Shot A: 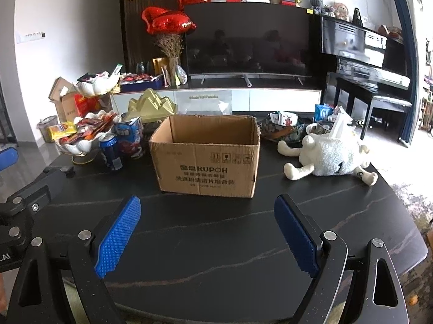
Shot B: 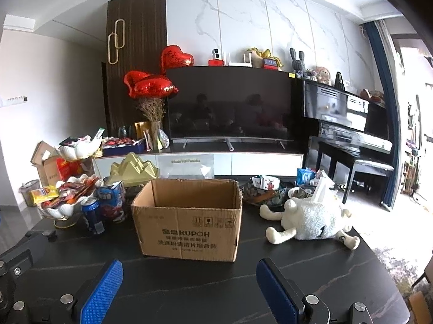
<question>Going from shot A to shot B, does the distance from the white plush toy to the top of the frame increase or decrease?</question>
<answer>increase</answer>
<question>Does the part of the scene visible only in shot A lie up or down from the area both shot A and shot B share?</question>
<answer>down</answer>
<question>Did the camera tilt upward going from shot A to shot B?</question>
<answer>yes</answer>
